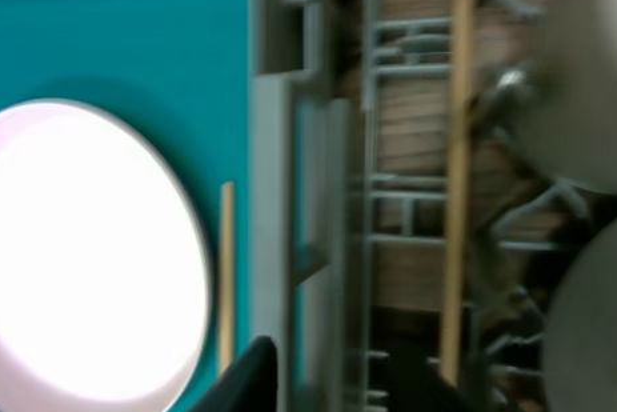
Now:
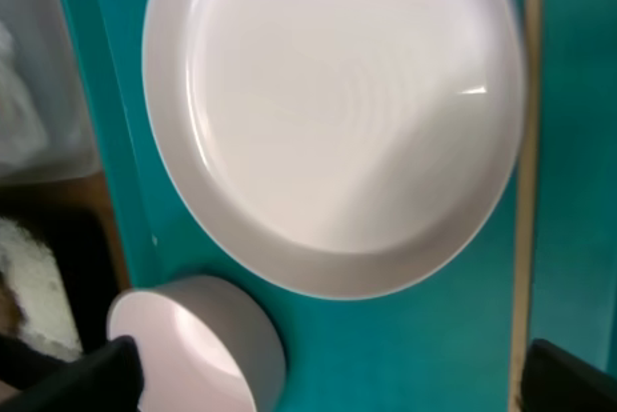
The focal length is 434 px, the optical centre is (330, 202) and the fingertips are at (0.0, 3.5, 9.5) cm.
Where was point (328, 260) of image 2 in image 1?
[87, 407]
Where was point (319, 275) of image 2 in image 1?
out of view
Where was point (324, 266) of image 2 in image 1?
out of view
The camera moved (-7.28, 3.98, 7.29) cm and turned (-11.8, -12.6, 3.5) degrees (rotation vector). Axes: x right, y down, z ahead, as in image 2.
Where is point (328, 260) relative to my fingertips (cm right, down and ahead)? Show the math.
In image 1: (87, 407)
Lens distortion: small
Without the rotation = (87, 407) rotated by (11.8, 12.6, -3.5) degrees = (220, 303)
Shift in x = 220 - 328 = -108 px
Pixels from centre = 220 - 330 = -110 px
Depth = (focal length × move right - pixels from centre × move ahead) / shift = (434 × (-7.28) - (-110) × 7.29) / (-108) = (-3159.52 - (-801.9)) / (-108) = -2357.62 / (-108) = 21.8 cm
Right of the camera = (x - centre x) × depth / focal length = (328 - 330) × 21.8 / 434 = -0.1 cm
Down from the camera = (y - centre y) × depth / focal length = (260 - 202) × 21.8 / 434 = 2.9 cm
From the fingertips = (right, down, depth) - fingertips = (-0.1, 2.9, 21.8) - (0.0, 3.5, 9.5) = (-0.1, -0.6, 12.3) cm
Between the fingers? no
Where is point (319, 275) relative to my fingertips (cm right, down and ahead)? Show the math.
In image 1: out of view, so can't triangulate
Depth by eye ≈ 22.4 cm
Right of the camera = (x - centre x) × depth / focal length = (319 - 330) × 22.4 / 434 = -0.6 cm
Down from the camera = (y - centre y) × depth / focal length = (275 - 202) × 22.4 / 434 = 3.8 cm
From the fingertips = (right, down, depth) - fingertips = (-0.6, 3.8, 22.4) - (0.0, 3.5, 9.5) = (-0.6, 0.3, 12.9) cm
Between the fingers? no
